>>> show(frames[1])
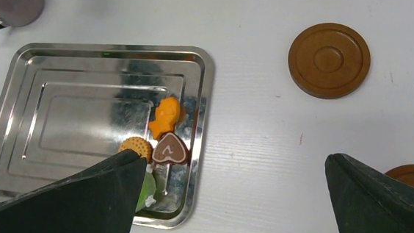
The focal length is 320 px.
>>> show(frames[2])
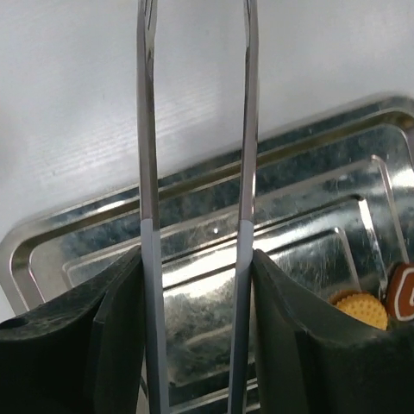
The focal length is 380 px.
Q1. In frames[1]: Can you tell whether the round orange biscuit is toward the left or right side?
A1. left

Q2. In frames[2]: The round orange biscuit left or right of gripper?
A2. right

